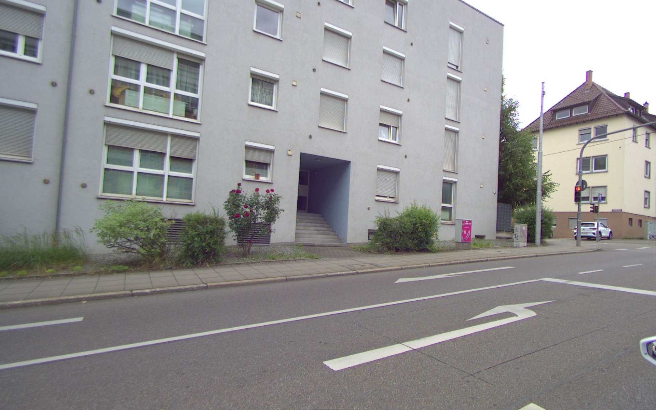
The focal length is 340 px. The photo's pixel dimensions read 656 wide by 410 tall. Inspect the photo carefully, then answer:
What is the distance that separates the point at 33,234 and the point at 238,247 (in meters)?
5.62

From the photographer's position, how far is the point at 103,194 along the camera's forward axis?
33.8 feet

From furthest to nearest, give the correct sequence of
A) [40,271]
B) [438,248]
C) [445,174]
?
1. [445,174]
2. [438,248]
3. [40,271]

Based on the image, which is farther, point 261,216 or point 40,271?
point 261,216

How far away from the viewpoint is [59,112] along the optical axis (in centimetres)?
978

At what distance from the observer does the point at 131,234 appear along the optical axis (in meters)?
8.93

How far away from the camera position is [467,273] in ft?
28.6

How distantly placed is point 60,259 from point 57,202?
7.11 ft

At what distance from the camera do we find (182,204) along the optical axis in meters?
11.5

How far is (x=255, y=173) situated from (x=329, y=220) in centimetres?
476

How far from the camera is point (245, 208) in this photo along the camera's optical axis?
12.6 metres

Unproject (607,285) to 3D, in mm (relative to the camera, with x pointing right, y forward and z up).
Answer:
(5855, 7112, -1590)

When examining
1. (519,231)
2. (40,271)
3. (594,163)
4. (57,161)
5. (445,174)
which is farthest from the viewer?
(594,163)

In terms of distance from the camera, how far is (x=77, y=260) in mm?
8678

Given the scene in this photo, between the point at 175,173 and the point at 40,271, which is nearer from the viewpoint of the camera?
the point at 40,271

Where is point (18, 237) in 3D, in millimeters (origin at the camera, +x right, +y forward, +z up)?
(-7331, 7895, -678)

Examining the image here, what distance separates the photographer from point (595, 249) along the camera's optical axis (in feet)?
52.1

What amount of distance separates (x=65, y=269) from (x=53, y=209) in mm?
2687

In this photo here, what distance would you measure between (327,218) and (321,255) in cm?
532

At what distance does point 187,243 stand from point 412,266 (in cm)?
646

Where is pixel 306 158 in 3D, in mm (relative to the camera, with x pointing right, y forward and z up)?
(-1101, 15527, 2185)

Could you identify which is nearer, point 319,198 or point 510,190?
point 319,198

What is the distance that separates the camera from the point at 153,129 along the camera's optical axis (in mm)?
11168
